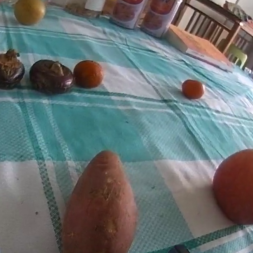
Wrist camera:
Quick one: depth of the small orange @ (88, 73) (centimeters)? About 26 cm from the camera.
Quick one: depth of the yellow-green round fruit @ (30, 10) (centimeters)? About 34 cm from the camera.
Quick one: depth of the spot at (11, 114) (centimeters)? About 19 cm from the camera.
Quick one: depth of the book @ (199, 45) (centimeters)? About 65 cm from the camera.
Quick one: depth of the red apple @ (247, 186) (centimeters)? About 19 cm from the camera.
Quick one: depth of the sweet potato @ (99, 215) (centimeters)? About 11 cm from the camera.
